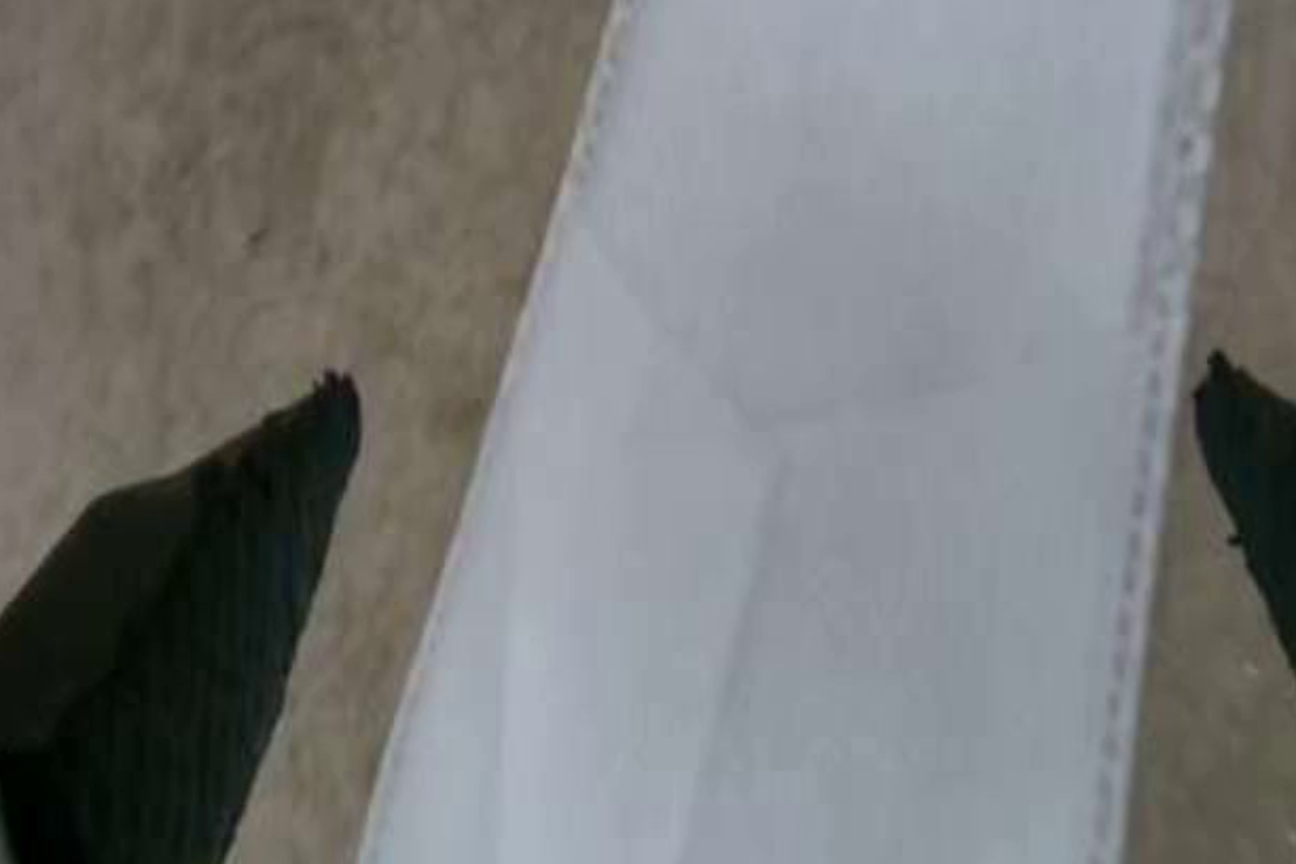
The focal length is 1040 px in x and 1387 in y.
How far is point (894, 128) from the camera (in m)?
0.144
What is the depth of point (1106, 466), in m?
0.132
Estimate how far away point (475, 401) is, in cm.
17.2
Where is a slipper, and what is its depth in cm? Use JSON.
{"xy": [867, 291], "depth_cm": 14.3}
